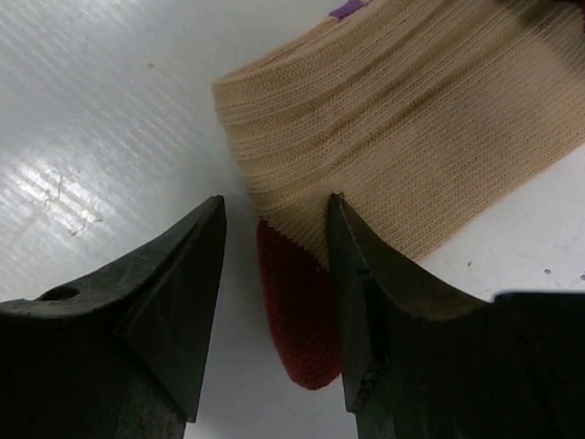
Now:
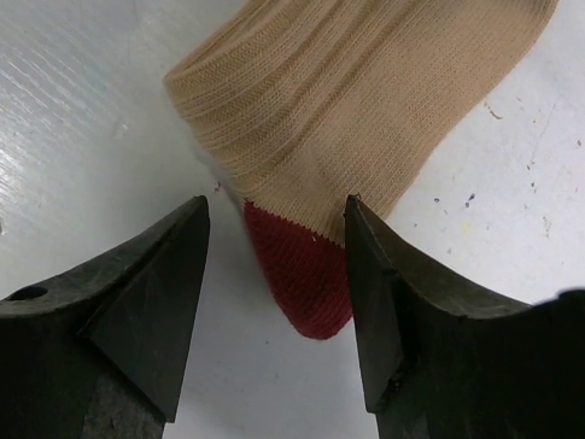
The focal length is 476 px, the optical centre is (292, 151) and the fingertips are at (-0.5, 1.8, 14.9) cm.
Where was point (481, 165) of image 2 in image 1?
out of view
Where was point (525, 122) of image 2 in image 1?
out of view
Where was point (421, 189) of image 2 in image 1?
[526, 258]
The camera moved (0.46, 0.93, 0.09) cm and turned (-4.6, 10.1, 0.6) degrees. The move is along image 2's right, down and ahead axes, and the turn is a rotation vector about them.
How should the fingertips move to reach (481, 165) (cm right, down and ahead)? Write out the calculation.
Same point in image 1: out of view, so can't triangulate
Depth: about 19.3 cm
Right of the camera = (x - centre x) * depth / focal length = (481 - 292) * 19.3 / 476 = 7.7 cm
Down from the camera = (y - centre y) * depth / focal length = (165 - 151) * 19.3 / 476 = 0.6 cm
From the fingertips = (right, down, depth) - fingertips = (7.7, 0.6, 19.3) - (-0.5, 1.8, 14.9) = (8.2, -1.2, 4.4) cm
Between the fingers? no
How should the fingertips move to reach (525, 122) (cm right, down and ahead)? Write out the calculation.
Same point in image 1: out of view, so can't triangulate
Depth: about 20.0 cm
Right of the camera = (x - centre x) * depth / focal length = (525 - 292) * 20.0 / 476 = 9.8 cm
Down from the camera = (y - centre y) * depth / focal length = (122 - 151) * 20.0 / 476 = -1.2 cm
From the fingertips = (right, down, depth) - fingertips = (9.8, -1.2, 20.0) - (-0.5, 1.8, 14.9) = (10.3, -3.0, 5.1) cm
Between the fingers? no
